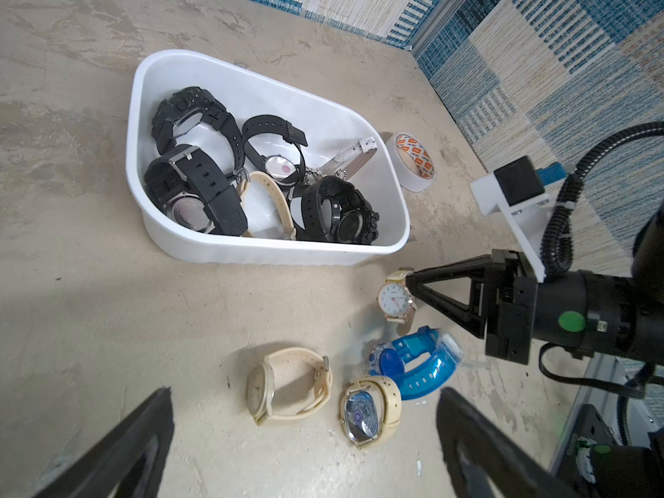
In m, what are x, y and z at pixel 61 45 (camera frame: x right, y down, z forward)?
(-0.237, -0.168, 0.218)

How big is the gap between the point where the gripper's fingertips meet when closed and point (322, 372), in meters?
0.13

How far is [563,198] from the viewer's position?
0.719ft

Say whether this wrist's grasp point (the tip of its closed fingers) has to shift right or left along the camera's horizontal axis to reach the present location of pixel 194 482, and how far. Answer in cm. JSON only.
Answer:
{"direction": "left", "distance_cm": 7.5}

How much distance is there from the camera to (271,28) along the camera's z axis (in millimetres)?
405

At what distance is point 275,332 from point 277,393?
4.2cm

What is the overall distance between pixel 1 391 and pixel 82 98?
209 millimetres

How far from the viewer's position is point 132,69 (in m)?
0.25

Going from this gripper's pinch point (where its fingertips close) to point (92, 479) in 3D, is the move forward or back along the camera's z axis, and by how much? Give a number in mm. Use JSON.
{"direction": "back", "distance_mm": 39}

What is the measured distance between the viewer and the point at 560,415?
406 mm

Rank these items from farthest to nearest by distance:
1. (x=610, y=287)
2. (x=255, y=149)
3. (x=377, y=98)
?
(x=377, y=98)
(x=255, y=149)
(x=610, y=287)

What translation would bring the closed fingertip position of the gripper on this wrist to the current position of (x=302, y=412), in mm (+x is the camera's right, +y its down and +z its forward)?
(-12, 57, 97)

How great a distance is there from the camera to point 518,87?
1.917ft

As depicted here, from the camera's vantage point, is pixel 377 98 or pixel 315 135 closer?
pixel 315 135

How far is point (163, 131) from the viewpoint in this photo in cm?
20.5

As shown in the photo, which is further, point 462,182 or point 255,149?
point 462,182

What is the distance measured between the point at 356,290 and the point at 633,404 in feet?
1.87

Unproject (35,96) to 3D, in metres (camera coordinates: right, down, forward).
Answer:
(-0.230, -0.111, 0.192)

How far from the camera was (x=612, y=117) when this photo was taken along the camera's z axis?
50.8 cm

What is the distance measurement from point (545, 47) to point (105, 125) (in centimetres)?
71.3

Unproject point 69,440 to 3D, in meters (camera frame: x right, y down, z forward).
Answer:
(-0.143, 0.098, 0.141)

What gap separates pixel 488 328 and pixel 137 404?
0.27 meters

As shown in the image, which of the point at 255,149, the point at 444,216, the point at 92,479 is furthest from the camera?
the point at 444,216

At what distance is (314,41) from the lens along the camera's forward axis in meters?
0.46

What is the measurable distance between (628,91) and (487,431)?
66.1 cm

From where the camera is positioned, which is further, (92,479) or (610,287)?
(610,287)

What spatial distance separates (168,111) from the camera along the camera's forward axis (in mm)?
202
